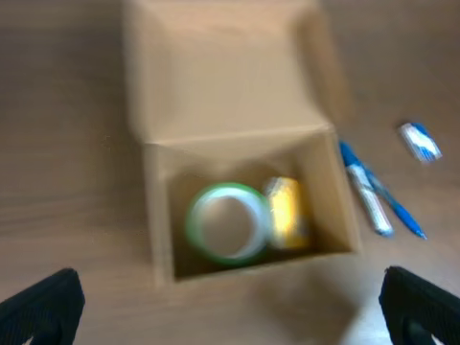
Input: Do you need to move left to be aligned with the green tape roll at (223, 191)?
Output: yes
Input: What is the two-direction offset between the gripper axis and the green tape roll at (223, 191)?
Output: 13 mm to the left and 103 mm down
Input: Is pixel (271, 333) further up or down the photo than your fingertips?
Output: down
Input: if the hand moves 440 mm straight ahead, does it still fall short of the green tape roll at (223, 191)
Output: no
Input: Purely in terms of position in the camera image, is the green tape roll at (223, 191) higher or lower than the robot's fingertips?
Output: higher
